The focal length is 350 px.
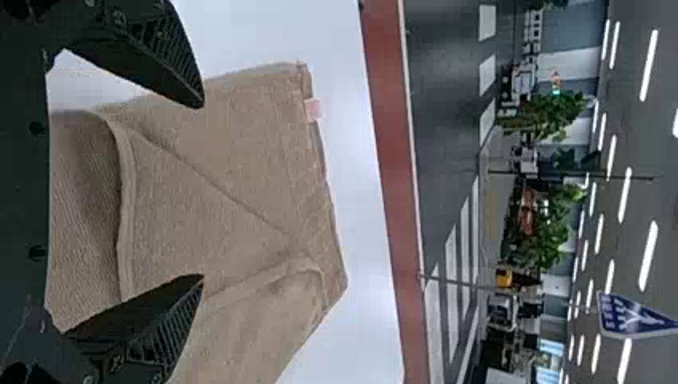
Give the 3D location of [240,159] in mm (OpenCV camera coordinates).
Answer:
(-94, -30, 330)

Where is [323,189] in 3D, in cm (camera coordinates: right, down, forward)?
(-2.0, -0.1, 45.4)

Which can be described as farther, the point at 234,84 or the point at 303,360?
the point at 303,360

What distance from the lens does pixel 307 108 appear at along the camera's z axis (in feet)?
1.35

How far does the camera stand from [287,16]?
0.38 metres

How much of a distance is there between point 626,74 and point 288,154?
10.24 metres

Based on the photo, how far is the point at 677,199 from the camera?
4554 millimetres

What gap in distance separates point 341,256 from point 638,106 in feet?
27.95

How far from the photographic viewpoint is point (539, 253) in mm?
8947

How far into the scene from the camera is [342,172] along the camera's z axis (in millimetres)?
507

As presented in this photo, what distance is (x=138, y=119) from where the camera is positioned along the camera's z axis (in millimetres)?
245

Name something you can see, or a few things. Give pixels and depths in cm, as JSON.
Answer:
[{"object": "small pale pink label", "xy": [314, 109], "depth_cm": 41.7}]

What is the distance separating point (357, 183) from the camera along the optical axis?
54.6 centimetres

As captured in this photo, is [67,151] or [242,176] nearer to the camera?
[67,151]

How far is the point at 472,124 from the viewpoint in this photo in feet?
18.40

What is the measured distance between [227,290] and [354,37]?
390mm

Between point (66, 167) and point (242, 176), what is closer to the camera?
point (66, 167)

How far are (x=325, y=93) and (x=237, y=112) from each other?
0.16 m
